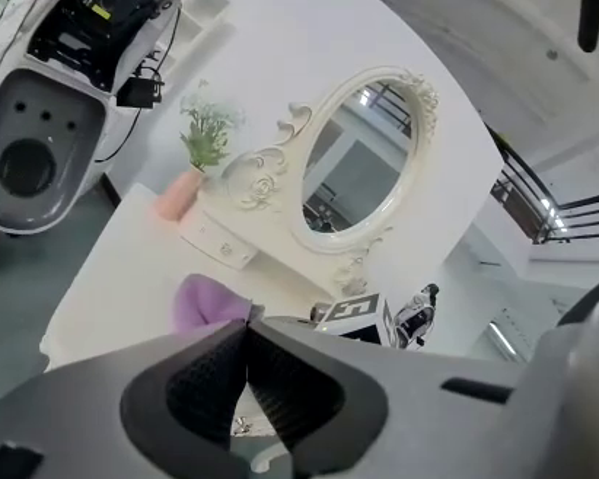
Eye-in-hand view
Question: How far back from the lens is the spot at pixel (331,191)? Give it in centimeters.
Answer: The camera is 343 cm from the spot at pixel (331,191).

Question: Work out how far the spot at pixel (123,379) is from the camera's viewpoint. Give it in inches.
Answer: About 2 in.

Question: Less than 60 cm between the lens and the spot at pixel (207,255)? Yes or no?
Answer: yes

